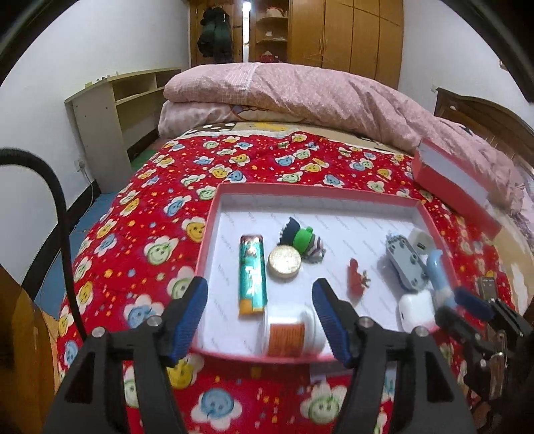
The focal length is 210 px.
I'd like to know the distance between the red tray at [207, 240] and the round wooden disc at [284, 265].
75 mm
How far is the white charger at [421, 240] from the green-hatted figurine at [302, 240]?
150 mm
What's the straight distance from the grey plate at [404, 264] over to the green lighter at [253, 274]?
161 mm
Give the depth of the white case relative to the camera.
143 mm
the green lighter broader than 10 mm
Answer yes or no.
yes
